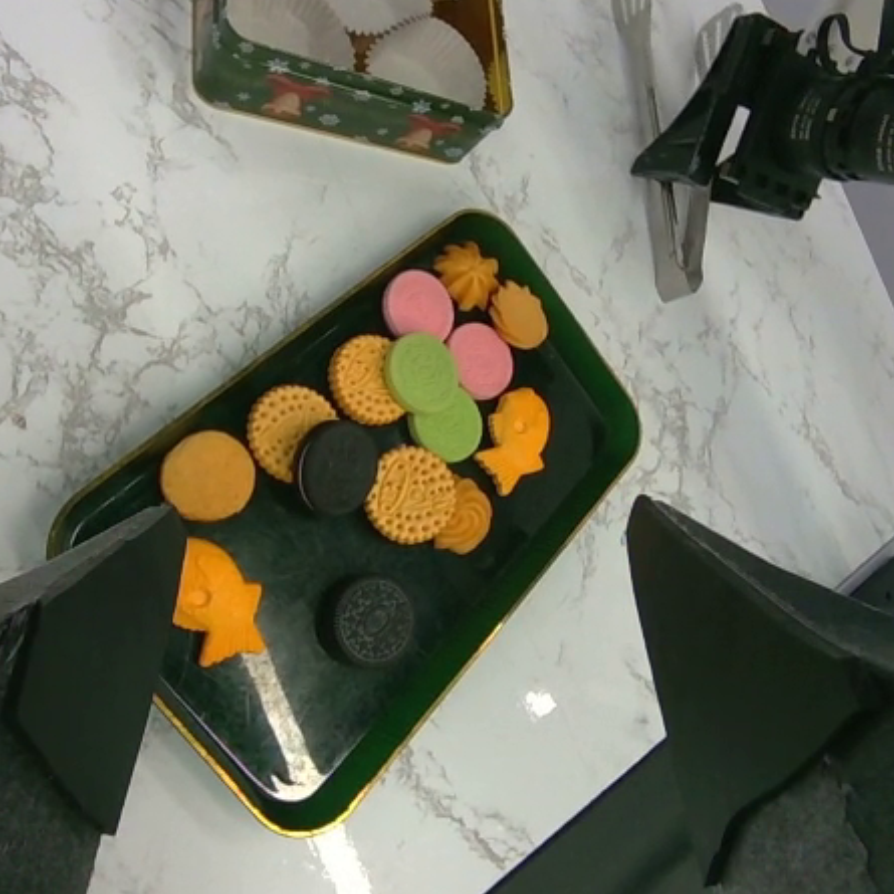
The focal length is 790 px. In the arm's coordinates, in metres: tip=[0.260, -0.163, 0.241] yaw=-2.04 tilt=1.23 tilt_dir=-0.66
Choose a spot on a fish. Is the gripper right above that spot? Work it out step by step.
Fish: pixel (215, 603)
Spot straight below the gripper: (158, 603)
Error right in the picture ≈ 0.021 m
Error up in the picture ≈ 0.000 m
Picture right, in the arm's axes = (cos(yaw), sin(yaw)) = (cos(-2.04), sin(-2.04)) = (-0.452, -0.892)
Picture up, in the arm's axes = (-sin(yaw), cos(yaw)) = (0.892, -0.452)
Move = error right × picture right + error up × picture up = 0.021 × (-0.452, -0.892) + 0.000 × (0.892, -0.452) = (-0.009, -0.019) m
Target = tip + move = (0.260, -0.163) + (-0.009, -0.019) = (0.251, -0.182) m
Length of the move = √((-0.009)² + (-0.019)²) = 0.021 m
Lined up (within 0.02 m)? 0.021 ≥ 0.02, so no
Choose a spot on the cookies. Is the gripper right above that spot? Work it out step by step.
Cookies: pixel (447, 426)
Spot straight below the gripper: (158, 603)
Error right in the picture ≈ 0.141 m
Error up in the picture ≈ 0.097 m
Picture right, in the arm's axes = (cos(yaw), sin(yaw)) = (cos(-2.04), sin(-2.04)) = (-0.452, -0.892)
Picture up, in the arm's axes = (-sin(yaw), cos(yaw)) = (0.892, -0.452)
Move = error right × picture right + error up × picture up = 0.141 × (-0.452, -0.892) + 0.097 × (0.892, -0.452) = (0.023, -0.170) m
Target = tip + move = (0.260, -0.163) + (0.023, -0.170) = (0.283, -0.333) m
Length of the move = √(0.023² + (-0.170)²) = 0.172 m
Lined up (within 0.02 m)? 0.172 ≥ 0.02, so no
